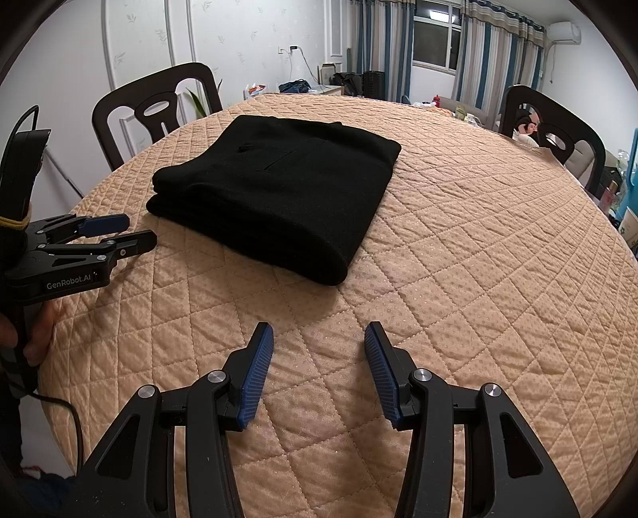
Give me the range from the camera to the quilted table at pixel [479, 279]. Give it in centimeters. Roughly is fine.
14 cm.
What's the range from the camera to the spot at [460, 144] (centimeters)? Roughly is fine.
32 cm.
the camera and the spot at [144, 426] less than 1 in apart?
No.
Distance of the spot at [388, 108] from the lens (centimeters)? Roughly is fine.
45 cm.
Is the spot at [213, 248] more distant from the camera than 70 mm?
Yes.
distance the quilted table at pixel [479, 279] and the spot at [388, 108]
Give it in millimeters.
476 mm.
